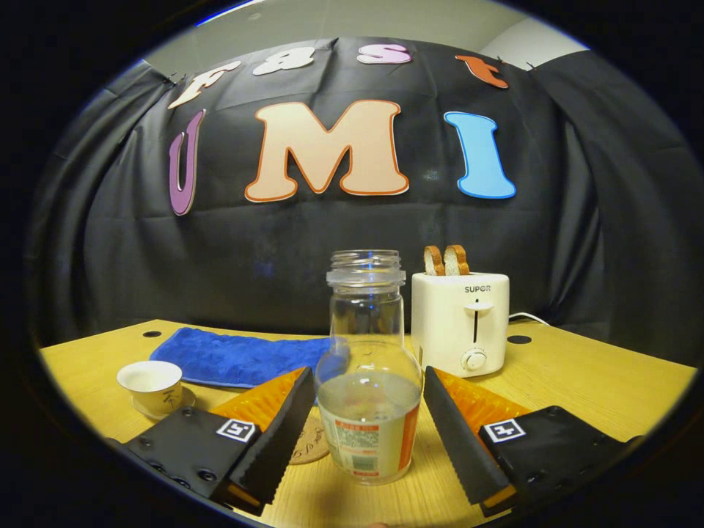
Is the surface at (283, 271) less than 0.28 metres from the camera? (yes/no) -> no
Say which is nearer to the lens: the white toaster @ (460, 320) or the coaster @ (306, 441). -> the coaster
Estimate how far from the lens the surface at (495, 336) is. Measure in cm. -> 26 centimetres
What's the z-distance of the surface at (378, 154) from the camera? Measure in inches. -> 19 inches
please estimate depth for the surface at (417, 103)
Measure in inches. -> 19 inches
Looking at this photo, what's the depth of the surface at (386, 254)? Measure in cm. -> 11 centimetres
